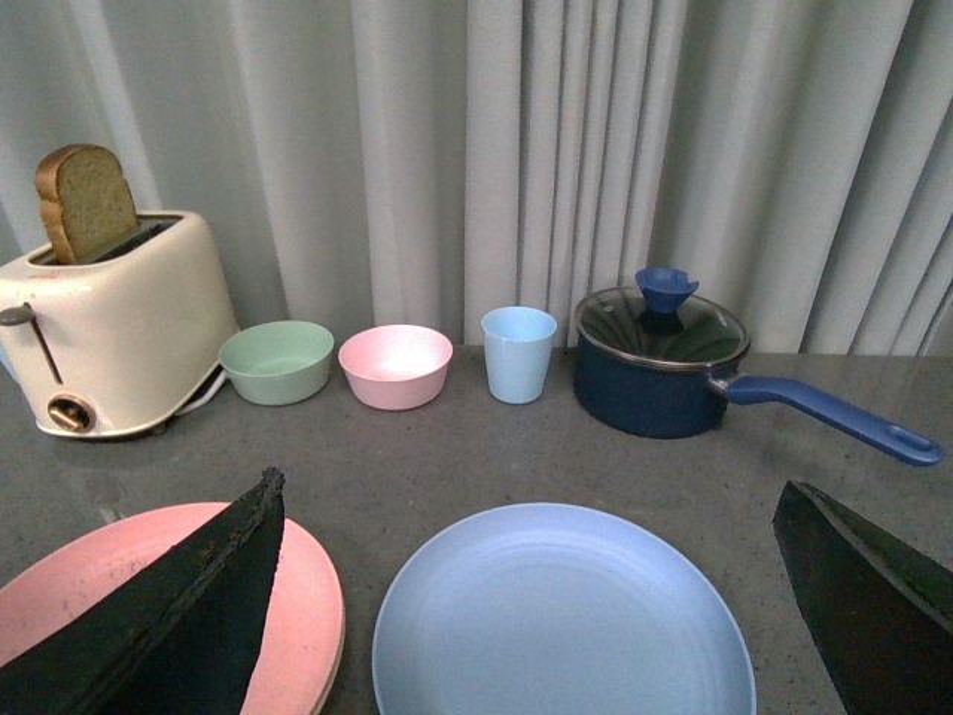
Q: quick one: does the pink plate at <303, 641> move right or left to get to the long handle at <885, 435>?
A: right
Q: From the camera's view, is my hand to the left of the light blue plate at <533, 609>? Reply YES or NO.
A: YES
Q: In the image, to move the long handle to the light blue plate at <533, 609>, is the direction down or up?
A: down
